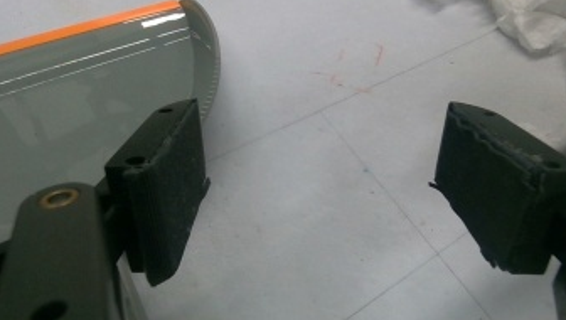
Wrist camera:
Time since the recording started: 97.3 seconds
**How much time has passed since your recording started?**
97.3 seconds

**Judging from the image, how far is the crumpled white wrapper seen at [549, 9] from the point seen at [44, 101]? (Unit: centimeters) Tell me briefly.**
About 32.8 centimeters.

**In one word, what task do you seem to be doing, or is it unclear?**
Unclear

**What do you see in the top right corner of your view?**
Crumpled white material

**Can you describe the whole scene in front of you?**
My two dark gripper fingers are open above a pale surface marked with thin straight lines and a few faint reddish marks. A shiny grey-green object with an orange edge is at the upper left. Some crumpled white material is at the upper right.

